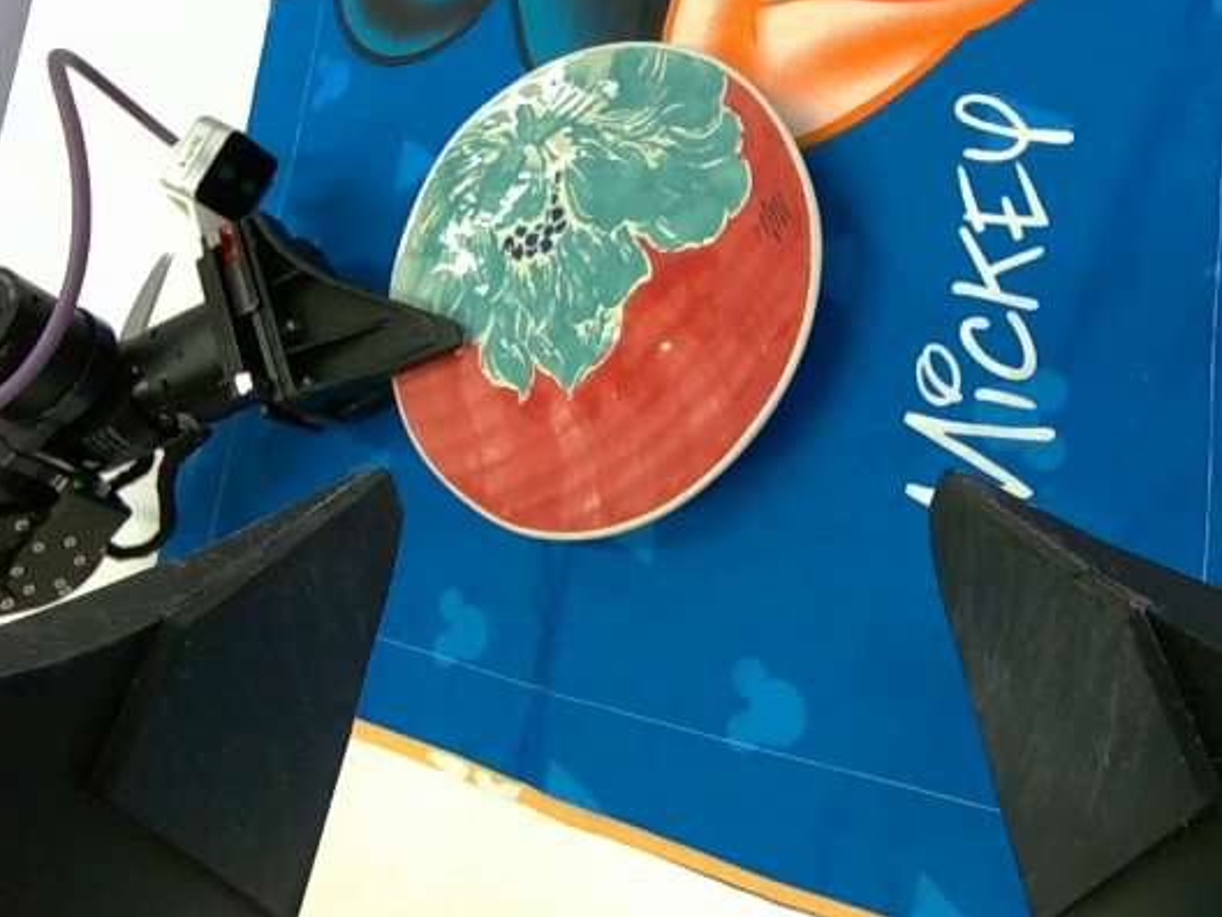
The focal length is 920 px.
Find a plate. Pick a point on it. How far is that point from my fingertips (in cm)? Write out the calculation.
Where the fingertips would meet: pixel (658, 488), depth ~ 14.9 cm
Plate: pixel (612, 230), depth ~ 41.2 cm
Forward = object depth - fingertip depth = 41.2 - 14.9 = 26.3 cm
Right of the fingertips ~ -2.1 cm
Down from the fingertips ~ -7.9 cm
Total distance = sqrt(forward**2 + right**2 + down**2) = sqrt(26.3**2 + (-2.1)**2 + (-7.9)**2) = 27.5 cm
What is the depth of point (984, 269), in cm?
34.1
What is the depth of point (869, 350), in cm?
35.5
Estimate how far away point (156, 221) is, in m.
0.599
